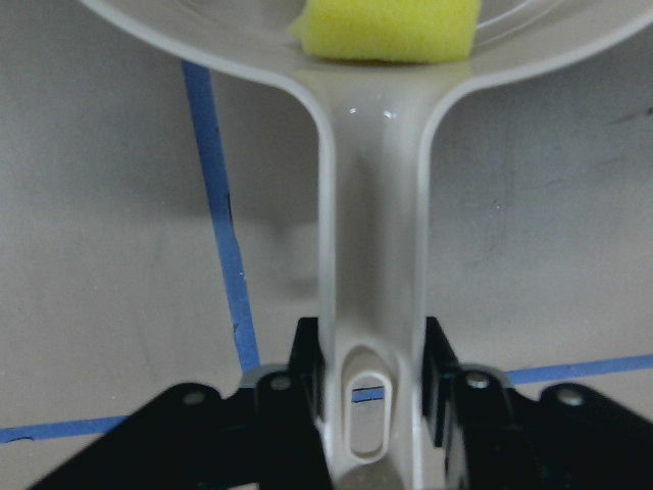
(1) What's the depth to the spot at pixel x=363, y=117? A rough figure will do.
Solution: 0.15 m
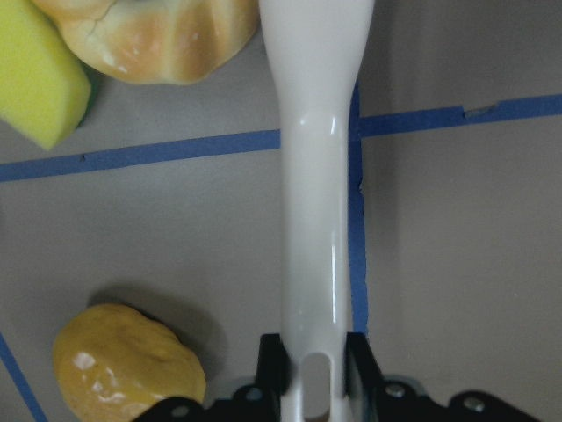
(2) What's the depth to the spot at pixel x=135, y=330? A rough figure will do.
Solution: 0.23 m
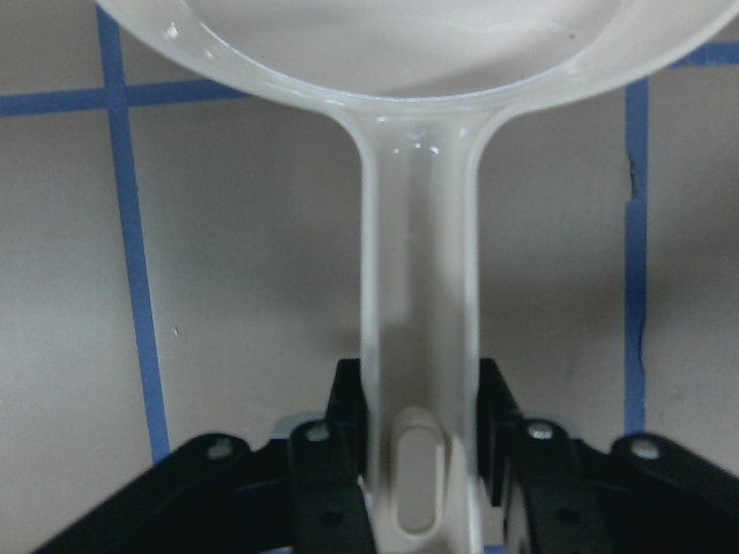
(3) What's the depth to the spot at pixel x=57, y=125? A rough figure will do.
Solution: 0.25 m
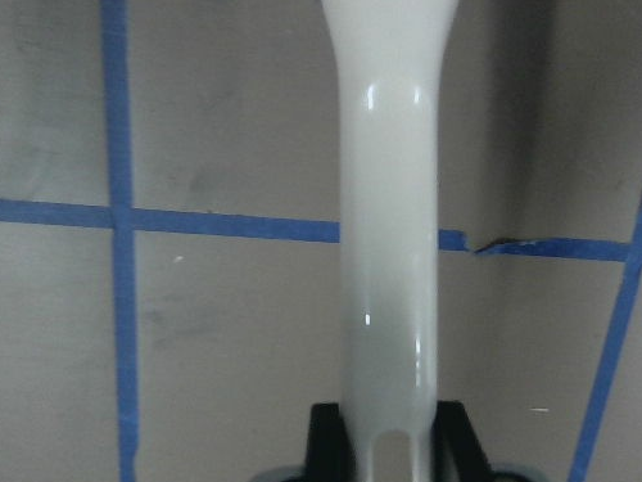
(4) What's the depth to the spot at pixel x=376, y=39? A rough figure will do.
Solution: 0.13 m
